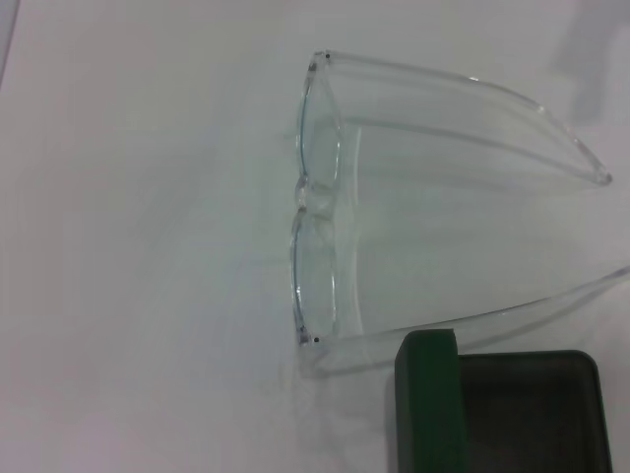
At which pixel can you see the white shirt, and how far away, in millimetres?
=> No white shirt in view
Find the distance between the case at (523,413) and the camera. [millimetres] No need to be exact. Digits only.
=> 255
